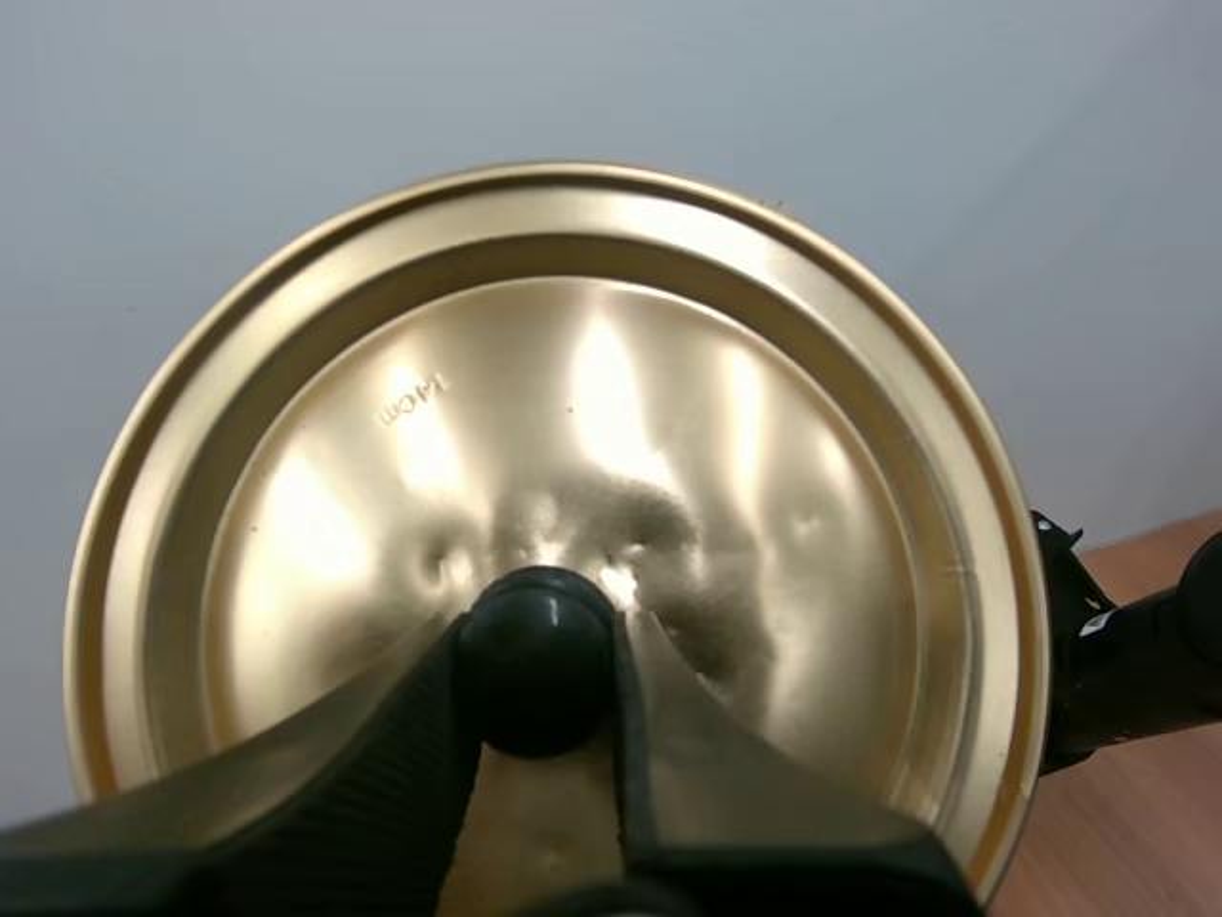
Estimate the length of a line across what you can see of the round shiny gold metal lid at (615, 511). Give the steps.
Actual size ≈ 16.7 cm
Edges: (112, 454), (1038, 559)
Size in the image = √((1038 − 112)² + (559 − 454)²) = 932 px
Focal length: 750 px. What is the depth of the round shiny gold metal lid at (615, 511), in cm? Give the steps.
Distance from the camera = focal length × actual size / size in the image = 750 × 16.7 / 932 = 13.4 cm
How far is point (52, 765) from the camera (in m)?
0.486
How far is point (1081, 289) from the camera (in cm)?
49.1
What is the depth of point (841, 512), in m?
0.143
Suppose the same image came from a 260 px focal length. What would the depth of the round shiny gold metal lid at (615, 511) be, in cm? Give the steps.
Distance from the camera = focal length × actual size / size in the image = 260 × 16.7 / 932 = 4.7 cm
